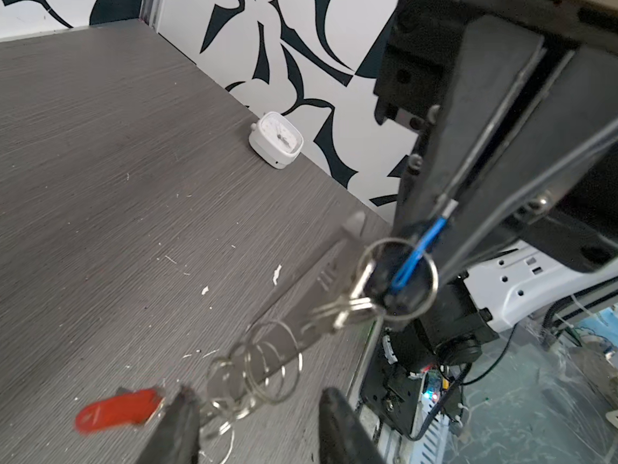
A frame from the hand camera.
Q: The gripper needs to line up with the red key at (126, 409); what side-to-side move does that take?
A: Left: 11.6 centimetres.
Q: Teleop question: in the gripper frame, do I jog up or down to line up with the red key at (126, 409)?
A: Down.
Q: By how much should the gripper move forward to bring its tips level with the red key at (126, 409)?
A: Roughly 15.7 centimetres.
